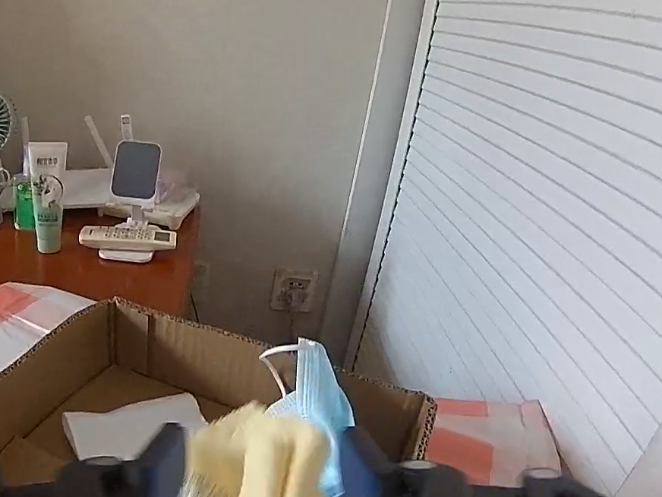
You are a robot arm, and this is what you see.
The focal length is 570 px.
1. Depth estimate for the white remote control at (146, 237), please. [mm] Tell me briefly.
It's about 764 mm away.
